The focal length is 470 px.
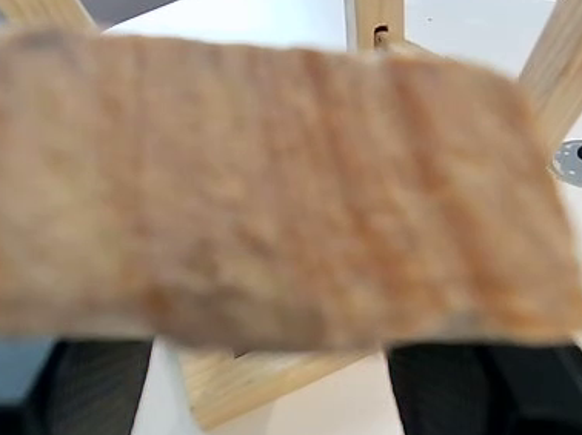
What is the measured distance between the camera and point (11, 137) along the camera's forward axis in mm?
57

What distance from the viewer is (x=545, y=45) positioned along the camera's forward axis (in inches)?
6.37

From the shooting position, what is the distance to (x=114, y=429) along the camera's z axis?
0.078 metres

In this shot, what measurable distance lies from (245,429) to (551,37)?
0.247 meters

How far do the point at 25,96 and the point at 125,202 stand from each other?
2.1cm

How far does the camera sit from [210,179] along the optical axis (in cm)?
5.8

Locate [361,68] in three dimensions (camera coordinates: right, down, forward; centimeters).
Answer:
(1.0, -2.2, 6.8)

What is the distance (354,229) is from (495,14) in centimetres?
64.9

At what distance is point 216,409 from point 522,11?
586 millimetres

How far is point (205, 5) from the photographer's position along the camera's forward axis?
0.797m

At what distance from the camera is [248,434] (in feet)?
0.908

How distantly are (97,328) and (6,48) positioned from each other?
4.1 centimetres

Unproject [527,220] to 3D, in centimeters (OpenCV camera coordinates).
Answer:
(3.1, 0.0, 6.4)

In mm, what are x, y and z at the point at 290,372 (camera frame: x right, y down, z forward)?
(-1, 93, 284)

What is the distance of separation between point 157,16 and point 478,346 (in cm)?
86.7

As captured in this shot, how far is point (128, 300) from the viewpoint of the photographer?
0.053m

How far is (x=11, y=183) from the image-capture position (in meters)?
0.055

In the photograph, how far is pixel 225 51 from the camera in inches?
2.60
